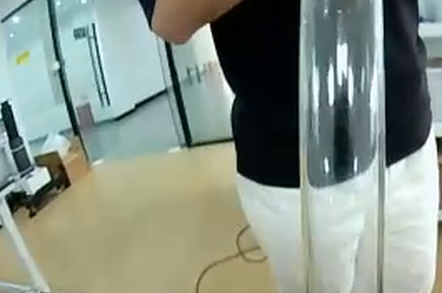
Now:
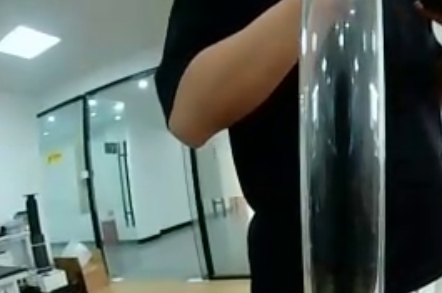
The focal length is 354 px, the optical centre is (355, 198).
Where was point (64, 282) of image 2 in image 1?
[47, 178]
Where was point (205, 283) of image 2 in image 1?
[184, 152]
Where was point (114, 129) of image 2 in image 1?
[81, 13]
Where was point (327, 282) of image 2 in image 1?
moved
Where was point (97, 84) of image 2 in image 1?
out of view
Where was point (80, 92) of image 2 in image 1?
out of view
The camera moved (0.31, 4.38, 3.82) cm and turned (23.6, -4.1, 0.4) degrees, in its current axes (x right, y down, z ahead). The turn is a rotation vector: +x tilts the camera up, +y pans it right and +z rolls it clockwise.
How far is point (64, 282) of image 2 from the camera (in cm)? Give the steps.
Match in image 1: (47, 178)
Lens distortion: too large to triangulate
Depth ≈ 250.3 cm
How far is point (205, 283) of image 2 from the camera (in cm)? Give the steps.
Match in image 1: (184, 152)
Lens distortion: too large to triangulate
Depth ≈ 316.0 cm
